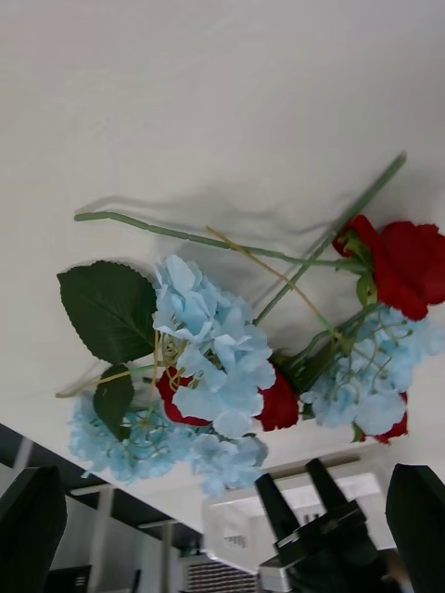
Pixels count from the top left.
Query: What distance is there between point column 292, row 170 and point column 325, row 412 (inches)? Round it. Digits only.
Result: 10
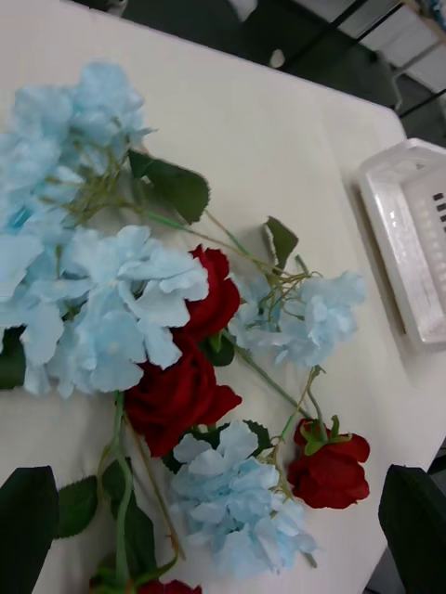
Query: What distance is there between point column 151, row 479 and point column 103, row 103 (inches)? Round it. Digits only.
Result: 12
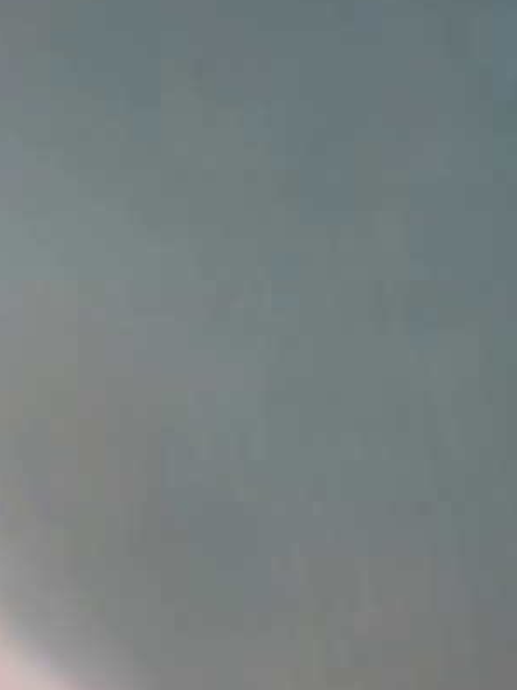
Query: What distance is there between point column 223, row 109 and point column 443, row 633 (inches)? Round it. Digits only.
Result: 9
